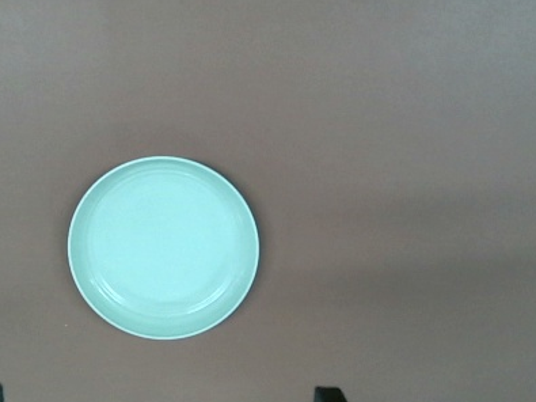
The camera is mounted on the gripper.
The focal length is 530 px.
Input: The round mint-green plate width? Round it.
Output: 20cm
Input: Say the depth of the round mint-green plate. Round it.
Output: 56cm
